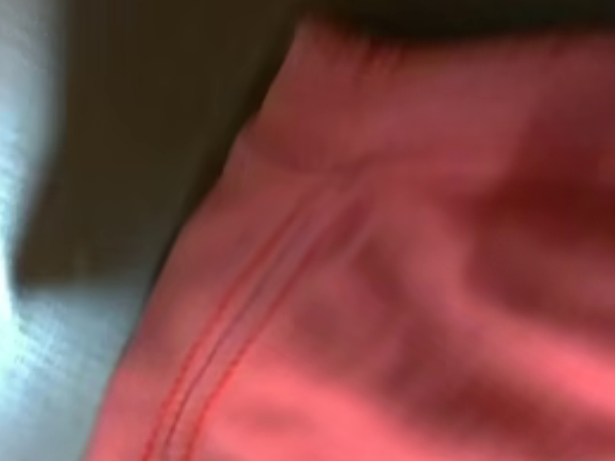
the point at (599,238) z distance from camera	13cm
the point at (326,440) depth (from camera)	13cm
the point at (326,174) depth (from camera)	12cm
depth of the point at (115,222)	12cm
the point at (131,388) depth estimate	13cm
real distance the point at (115,222) to the point at (131,388)	3cm
sensor-to-point at (300,174) distance	12cm
